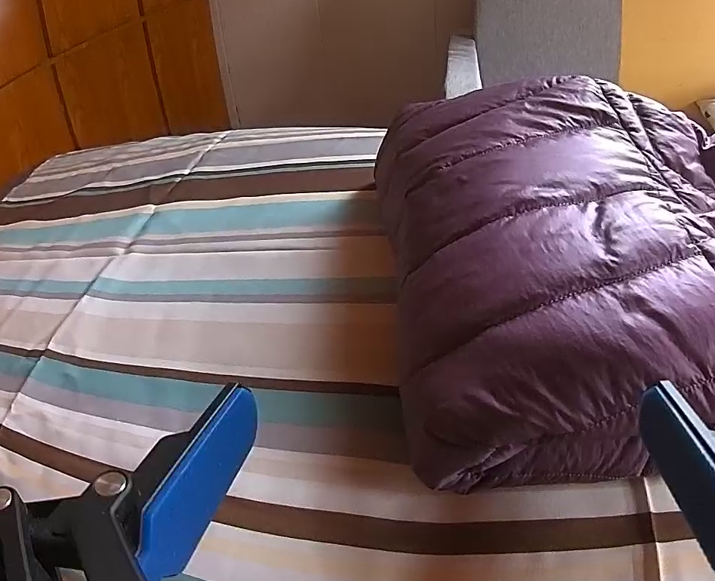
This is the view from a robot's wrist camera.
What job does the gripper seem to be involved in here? Handling or folding a puffy item
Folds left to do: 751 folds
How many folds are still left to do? 751 folds
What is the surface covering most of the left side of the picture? It is a striped fabric cover, apparently spread over a bed.
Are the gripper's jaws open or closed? Open
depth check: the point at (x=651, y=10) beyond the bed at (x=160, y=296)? yep
